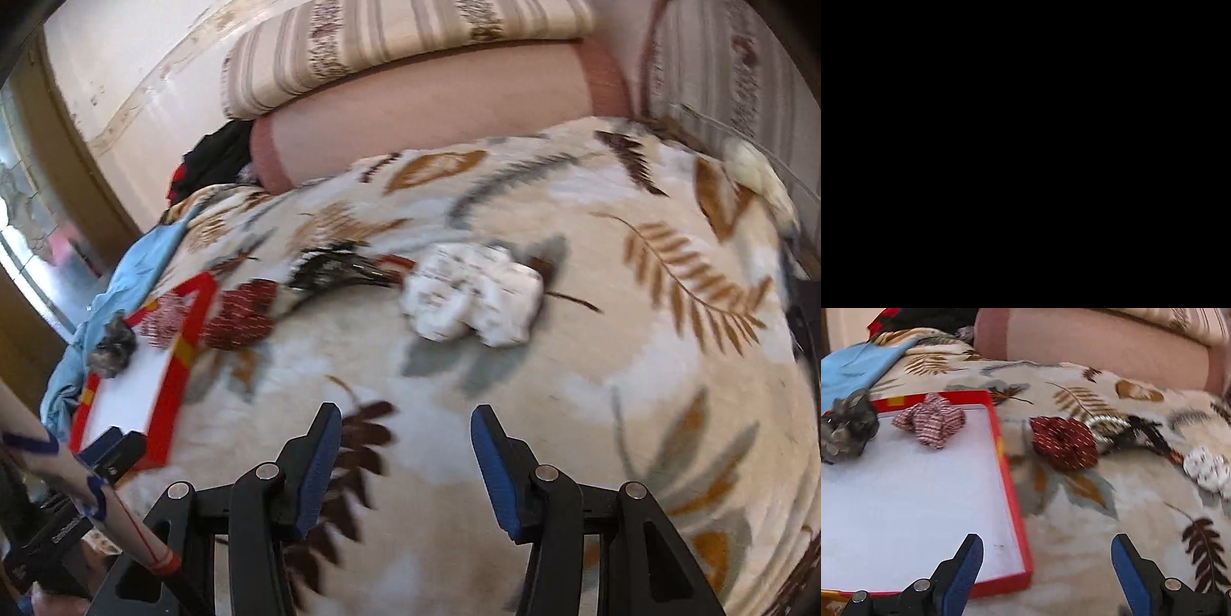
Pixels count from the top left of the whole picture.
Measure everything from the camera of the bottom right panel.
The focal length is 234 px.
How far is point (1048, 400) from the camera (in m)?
0.366
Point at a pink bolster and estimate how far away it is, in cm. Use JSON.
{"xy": [1088, 337], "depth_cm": 53.2}
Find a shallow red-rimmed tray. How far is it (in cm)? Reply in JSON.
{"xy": [961, 488], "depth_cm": 19.7}
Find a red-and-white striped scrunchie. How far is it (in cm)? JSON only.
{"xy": [932, 420], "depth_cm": 21.8}
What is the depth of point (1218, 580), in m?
0.161
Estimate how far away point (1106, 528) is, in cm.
19.8
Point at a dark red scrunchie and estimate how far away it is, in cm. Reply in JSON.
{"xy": [1065, 443], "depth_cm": 24.0}
